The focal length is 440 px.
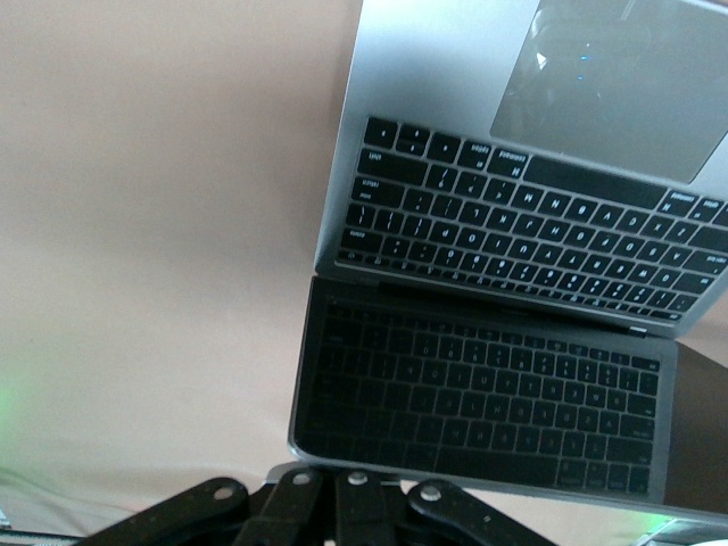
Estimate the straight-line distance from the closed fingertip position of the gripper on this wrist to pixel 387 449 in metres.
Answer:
0.135

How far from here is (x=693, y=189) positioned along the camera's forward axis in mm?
279

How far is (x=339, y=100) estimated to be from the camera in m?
0.250

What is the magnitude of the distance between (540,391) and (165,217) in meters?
0.297

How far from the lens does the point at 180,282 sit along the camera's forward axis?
1.077 ft

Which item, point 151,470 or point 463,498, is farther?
point 151,470

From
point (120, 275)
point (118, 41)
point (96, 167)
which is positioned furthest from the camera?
point (120, 275)

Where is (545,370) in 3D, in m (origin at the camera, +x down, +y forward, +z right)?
(0.071, 0.338, 0.137)

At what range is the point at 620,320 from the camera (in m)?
0.350

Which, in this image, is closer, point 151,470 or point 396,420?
point 396,420

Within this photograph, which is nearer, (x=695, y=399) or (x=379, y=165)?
(x=379, y=165)

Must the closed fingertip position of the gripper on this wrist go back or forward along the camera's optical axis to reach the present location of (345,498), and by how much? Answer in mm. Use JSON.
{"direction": "back", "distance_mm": 55}

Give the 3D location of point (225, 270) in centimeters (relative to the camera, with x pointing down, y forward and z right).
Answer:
(-0.6, 32.2, -10.4)

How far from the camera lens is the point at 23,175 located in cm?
27.6

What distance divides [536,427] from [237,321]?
9.47 inches

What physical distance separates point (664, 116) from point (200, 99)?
26.7 cm

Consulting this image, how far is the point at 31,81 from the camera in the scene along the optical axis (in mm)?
243

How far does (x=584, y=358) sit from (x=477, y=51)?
0.246 m

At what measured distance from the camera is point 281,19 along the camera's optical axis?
0.741 feet

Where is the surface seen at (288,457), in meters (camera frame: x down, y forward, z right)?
(0.192, 0.469, -0.084)

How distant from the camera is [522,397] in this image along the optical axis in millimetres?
325

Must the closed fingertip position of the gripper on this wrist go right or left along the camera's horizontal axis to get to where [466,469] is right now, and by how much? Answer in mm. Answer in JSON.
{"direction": "right", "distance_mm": 77}

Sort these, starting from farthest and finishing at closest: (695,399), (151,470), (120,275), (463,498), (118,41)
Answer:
(151,470) > (695,399) > (120,275) > (118,41) > (463,498)

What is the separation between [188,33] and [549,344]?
321 millimetres

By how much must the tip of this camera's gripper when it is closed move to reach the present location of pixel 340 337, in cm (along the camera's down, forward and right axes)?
(-2.0, 14.7, -0.9)

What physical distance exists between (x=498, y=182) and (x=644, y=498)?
252 millimetres

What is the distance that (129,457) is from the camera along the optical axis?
1.534 feet
